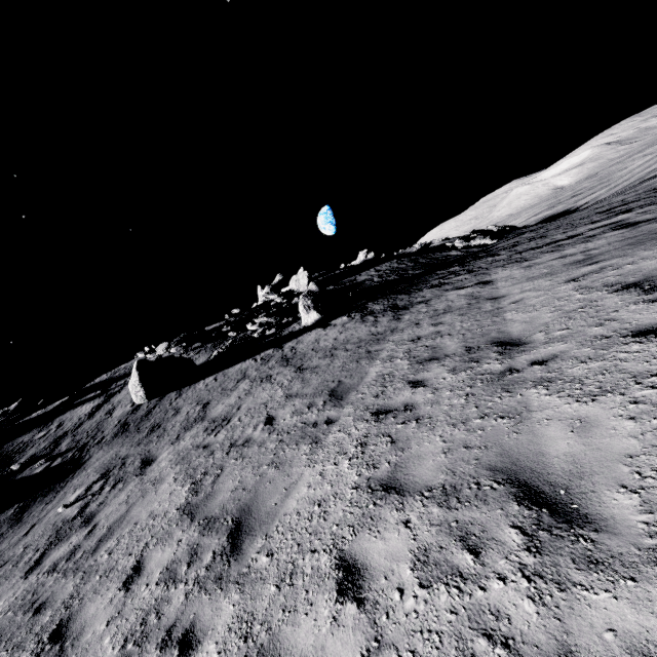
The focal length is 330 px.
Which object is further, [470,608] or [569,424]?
[569,424]

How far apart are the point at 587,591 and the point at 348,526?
2355 millimetres

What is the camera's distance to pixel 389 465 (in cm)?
451

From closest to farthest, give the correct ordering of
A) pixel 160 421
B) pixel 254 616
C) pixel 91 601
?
pixel 254 616 → pixel 91 601 → pixel 160 421

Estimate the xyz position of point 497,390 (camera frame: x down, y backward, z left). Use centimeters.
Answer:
(94, -498, -256)

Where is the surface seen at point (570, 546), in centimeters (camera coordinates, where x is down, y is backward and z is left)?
(159, -240, -177)

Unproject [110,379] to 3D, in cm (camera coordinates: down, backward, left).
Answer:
(323, -2088, 1386)

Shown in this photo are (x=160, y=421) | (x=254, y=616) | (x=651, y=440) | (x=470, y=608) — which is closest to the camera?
(x=470, y=608)

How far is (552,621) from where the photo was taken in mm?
2053

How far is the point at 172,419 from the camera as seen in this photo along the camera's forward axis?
41.9 ft

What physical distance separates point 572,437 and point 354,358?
7617 millimetres

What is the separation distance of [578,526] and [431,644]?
1389 millimetres

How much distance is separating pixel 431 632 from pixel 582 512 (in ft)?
4.82

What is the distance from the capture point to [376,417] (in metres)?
6.20

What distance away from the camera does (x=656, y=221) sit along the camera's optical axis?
9648mm

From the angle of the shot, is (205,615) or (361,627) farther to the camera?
(205,615)

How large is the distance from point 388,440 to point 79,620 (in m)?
5.20

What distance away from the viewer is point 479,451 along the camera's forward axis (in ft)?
12.7

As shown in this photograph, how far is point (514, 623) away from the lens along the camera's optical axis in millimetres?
2146

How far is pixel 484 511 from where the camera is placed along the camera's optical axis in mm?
3047

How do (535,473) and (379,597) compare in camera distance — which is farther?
(535,473)

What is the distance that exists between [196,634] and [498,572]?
10.8 feet

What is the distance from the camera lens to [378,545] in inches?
132
